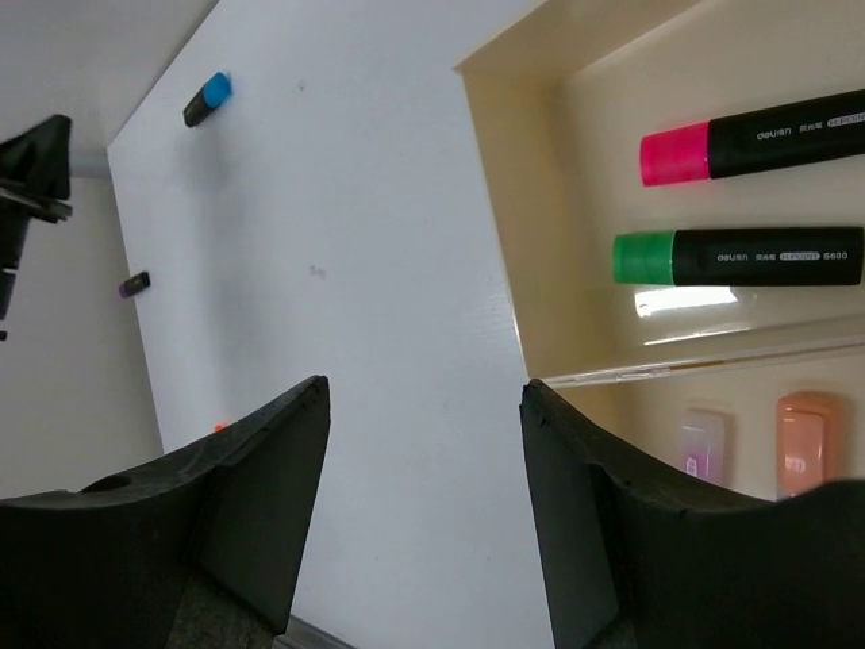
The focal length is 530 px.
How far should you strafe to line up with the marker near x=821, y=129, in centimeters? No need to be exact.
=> right by 16 centimeters
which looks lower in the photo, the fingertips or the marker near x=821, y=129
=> the fingertips
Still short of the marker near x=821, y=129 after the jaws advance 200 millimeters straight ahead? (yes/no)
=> no
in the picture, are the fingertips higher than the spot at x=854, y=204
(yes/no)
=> no
